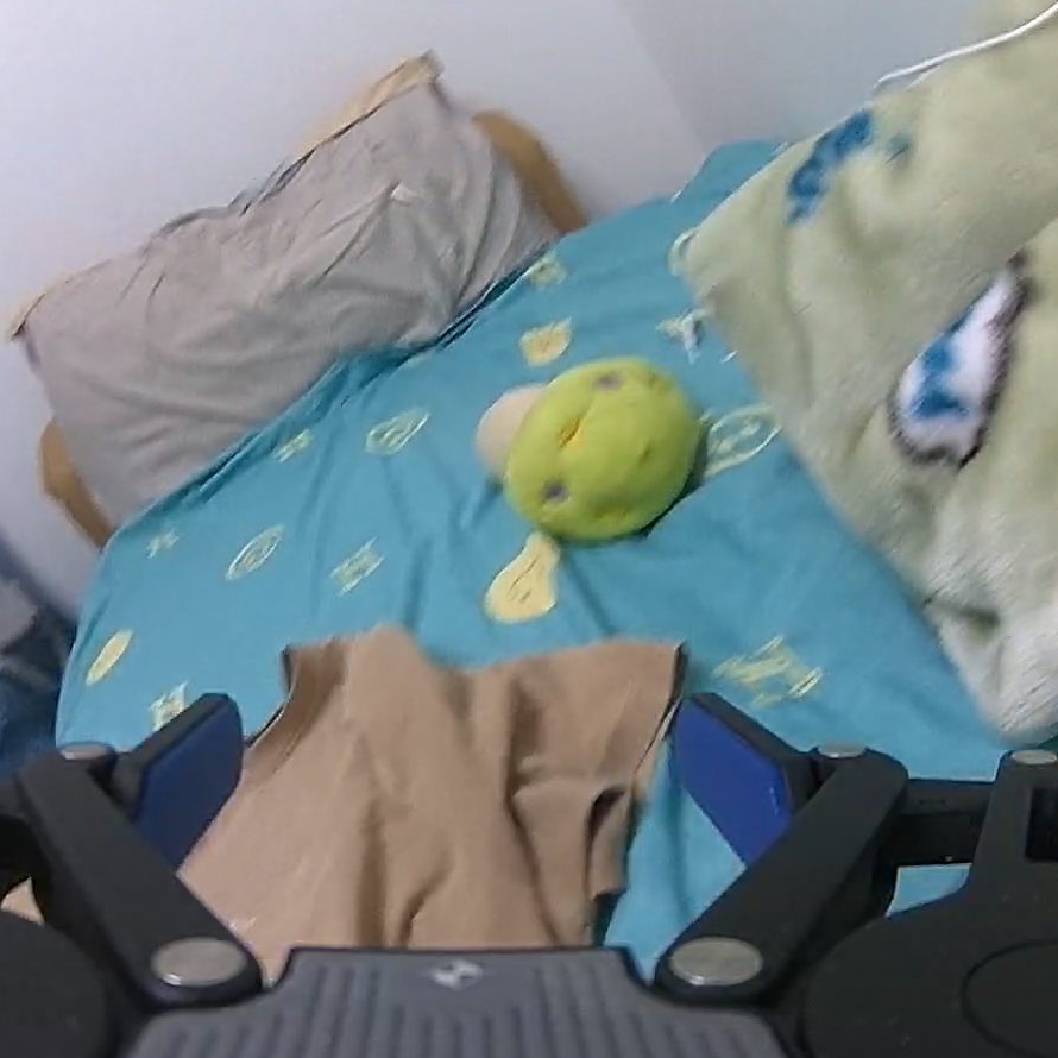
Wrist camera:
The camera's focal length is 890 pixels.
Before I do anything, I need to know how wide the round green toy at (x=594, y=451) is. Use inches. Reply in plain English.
Side to side, the width of the round green toy at (x=594, y=451) is about 5.6 inches.

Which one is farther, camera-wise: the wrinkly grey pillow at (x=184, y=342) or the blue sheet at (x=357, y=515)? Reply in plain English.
Comparing the blue sheet at (x=357, y=515) and the wrinkly grey pillow at (x=184, y=342), the more distant object is the wrinkly grey pillow.

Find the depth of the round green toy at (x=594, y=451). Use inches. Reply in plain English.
The round green toy at (x=594, y=451) is at a depth of 22.2 inches.

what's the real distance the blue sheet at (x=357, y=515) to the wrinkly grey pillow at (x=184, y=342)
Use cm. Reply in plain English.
The distance separating the blue sheet at (x=357, y=515) and the wrinkly grey pillow at (x=184, y=342) is roughly 41.4 centimetres.

